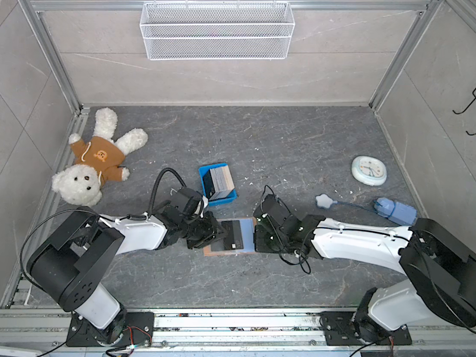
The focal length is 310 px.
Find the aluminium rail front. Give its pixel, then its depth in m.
(202, 341), 0.740 m
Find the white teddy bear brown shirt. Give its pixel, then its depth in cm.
(98, 158), 97.4 cm
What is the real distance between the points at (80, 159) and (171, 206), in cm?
38.7
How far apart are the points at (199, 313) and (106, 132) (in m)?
0.608
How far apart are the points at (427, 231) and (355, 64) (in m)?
0.785
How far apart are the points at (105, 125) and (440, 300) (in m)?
0.929
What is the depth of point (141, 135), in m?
1.056
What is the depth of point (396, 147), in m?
1.164
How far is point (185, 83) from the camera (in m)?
1.186
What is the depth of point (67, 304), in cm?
43.7
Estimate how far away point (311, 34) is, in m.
1.038
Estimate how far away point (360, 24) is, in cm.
100.8
